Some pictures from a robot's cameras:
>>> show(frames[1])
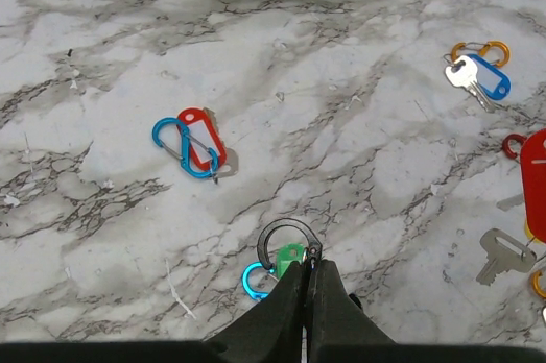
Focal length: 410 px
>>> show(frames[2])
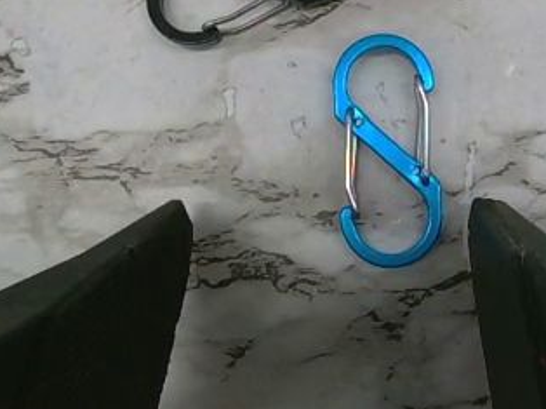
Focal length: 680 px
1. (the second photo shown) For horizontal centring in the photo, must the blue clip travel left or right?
left
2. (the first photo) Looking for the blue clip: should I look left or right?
left
